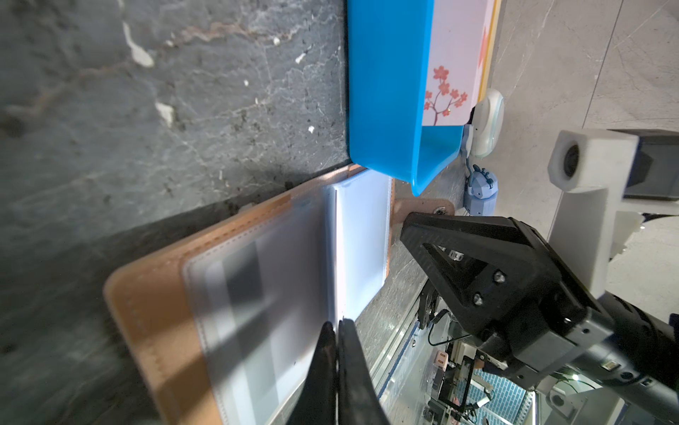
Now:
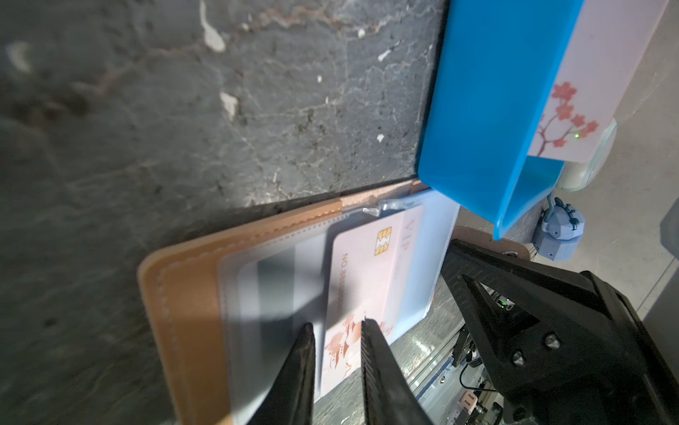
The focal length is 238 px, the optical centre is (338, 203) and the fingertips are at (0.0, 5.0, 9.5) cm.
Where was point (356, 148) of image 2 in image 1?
[291, 141]
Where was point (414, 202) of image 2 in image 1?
[351, 183]
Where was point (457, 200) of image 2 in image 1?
[383, 170]
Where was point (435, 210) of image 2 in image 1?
[372, 187]
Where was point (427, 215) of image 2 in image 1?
[366, 193]
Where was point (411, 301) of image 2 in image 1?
[366, 275]
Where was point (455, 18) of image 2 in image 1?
[353, 22]
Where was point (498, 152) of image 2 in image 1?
[402, 124]
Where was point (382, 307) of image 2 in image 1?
[343, 286]
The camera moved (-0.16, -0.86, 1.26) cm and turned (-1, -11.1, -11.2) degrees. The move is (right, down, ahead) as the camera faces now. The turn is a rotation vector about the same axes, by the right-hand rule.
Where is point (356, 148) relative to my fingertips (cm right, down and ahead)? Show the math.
Same point in image 1: (291, 141)
Lens distortion: small
With the camera's turn undone = (291, 141) rotated by (1, 11.1, 11.2) degrees = (350, 134)
Parallax in y = 134 - 148 = -14 px
Pixels from centre = 134 - 203 = -69 px
Depth = (focal length * move down - pixels from centre * move ahead) / parallax = (238 * (-0.86) - (-69) * 1.26) / (-14) = (-204.68 - (-86.94)) / (-14) = -117.74 / (-14) = 8.4 cm
Right of the camera: about 0.6 cm
Down from the camera: about -1.8 cm
From the fingertips = (right, down, depth) - fingertips = (0.6, -1.8, 8.4) - (0.0, 5.0, 9.5) = (0.6, -6.8, -1.1) cm
Would the fingertips close on that exact spot? no
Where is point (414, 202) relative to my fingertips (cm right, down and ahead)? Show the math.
Same point in image 1: (351, 183)
Lens distortion: small
With the camera's turn undone = (351, 183) rotated by (1, 11.1, 11.2) degrees = (402, 186)
Parallax in y = 186 - 202 = -16 px
Pixels from centre = 186 - 203 = -17 px
Depth = (focal length * move down - pixels from centre * move ahead) / parallax = (238 * (-0.86) - (-17) * 1.26) / (-16) = (-204.68 - (-21.42)) / (-16) = -183.26 / (-16) = 11.5 cm
Right of the camera = (x - centre x) * depth / focal length = (414 - 338) * 11.5 / 238 = 3.7 cm
Down from the camera = (y - centre y) * depth / focal length = (202 - 203) * 11.5 / 238 = 0.0 cm
From the fingertips = (right, down, depth) - fingertips = (3.7, 0.0, 11.5) - (0.0, 5.0, 9.5) = (3.7, -5.0, 2.0) cm
Would the fingertips close on that exact spot? no
